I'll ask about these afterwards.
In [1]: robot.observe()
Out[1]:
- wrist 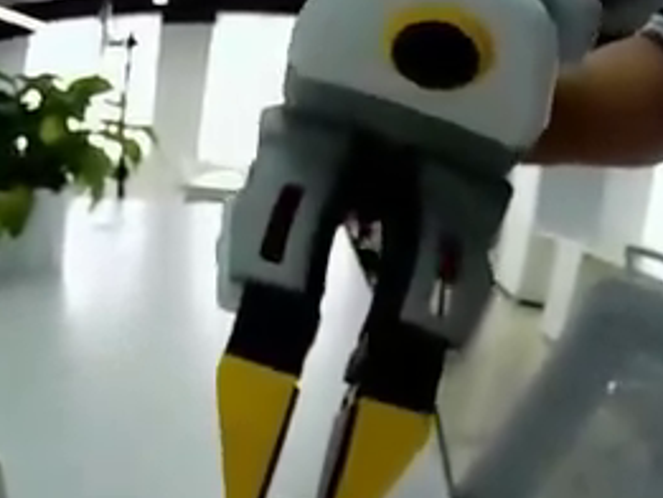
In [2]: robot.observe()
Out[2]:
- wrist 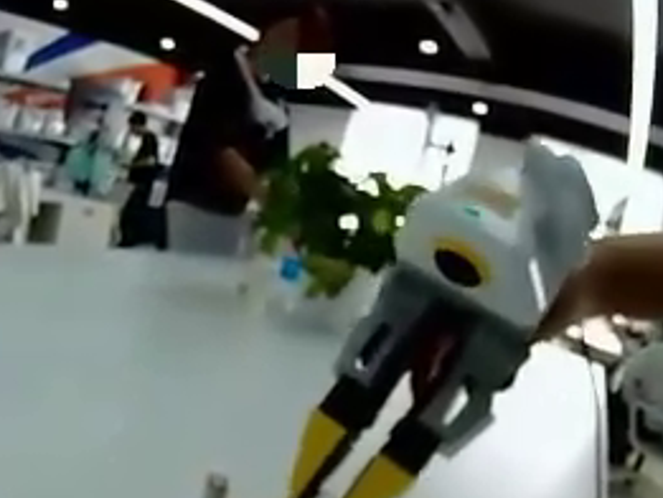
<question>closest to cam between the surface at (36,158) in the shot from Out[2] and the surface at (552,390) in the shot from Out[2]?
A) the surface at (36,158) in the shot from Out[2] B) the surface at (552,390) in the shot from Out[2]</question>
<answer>B) the surface at (552,390) in the shot from Out[2]</answer>
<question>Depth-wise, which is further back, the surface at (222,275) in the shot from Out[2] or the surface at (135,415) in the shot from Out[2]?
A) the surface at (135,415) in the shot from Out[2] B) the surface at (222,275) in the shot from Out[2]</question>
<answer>B) the surface at (222,275) in the shot from Out[2]</answer>
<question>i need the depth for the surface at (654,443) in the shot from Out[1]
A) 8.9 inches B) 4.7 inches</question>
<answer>A) 8.9 inches</answer>
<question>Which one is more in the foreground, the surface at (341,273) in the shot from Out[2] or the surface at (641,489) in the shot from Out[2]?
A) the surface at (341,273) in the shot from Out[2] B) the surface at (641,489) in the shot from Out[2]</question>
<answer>A) the surface at (341,273) in the shot from Out[2]</answer>
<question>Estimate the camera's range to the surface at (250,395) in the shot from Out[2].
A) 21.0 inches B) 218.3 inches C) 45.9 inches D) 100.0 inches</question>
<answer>A) 21.0 inches</answer>
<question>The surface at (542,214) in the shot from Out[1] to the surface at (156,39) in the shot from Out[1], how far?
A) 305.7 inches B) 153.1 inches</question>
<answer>B) 153.1 inches</answer>
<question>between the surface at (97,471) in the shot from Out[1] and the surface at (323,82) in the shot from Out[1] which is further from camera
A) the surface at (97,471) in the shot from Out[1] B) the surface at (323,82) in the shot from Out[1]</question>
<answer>A) the surface at (97,471) in the shot from Out[1]</answer>
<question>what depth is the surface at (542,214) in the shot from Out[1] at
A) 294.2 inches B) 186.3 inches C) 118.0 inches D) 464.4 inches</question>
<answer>B) 186.3 inches</answer>
